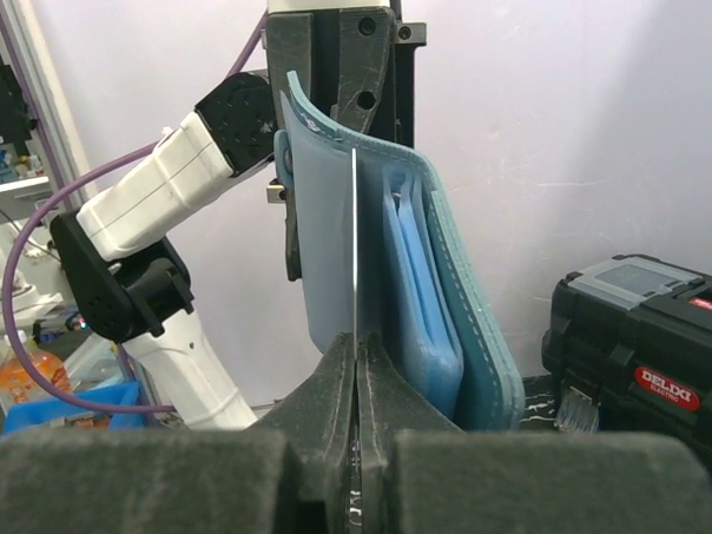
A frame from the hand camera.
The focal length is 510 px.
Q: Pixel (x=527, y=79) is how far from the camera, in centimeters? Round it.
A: It's roughly 71 centimeters from the lens.
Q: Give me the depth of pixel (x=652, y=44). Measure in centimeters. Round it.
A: Roughly 69 centimeters from the viewpoint.
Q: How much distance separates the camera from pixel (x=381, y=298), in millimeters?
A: Around 135 millimeters.
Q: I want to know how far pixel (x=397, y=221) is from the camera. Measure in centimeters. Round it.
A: I'd estimate 12 centimeters.
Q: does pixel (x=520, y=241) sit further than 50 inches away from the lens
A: no
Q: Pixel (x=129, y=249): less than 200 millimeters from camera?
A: no
